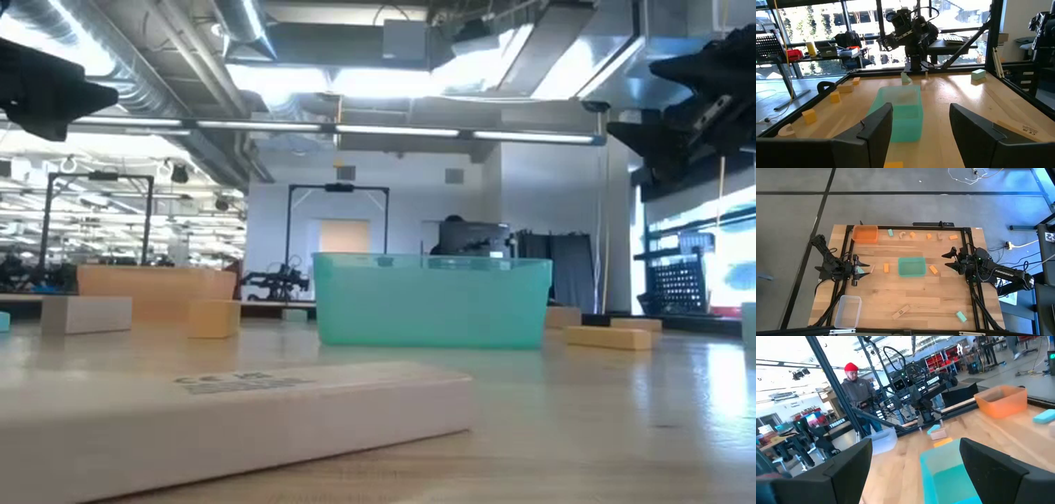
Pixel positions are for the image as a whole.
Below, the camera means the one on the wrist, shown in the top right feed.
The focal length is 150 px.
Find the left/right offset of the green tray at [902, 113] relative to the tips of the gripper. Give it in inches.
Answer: 1.0 in left to line up with the green tray at [902, 113].
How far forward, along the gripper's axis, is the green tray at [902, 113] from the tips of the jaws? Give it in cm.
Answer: 30.5 cm or so.
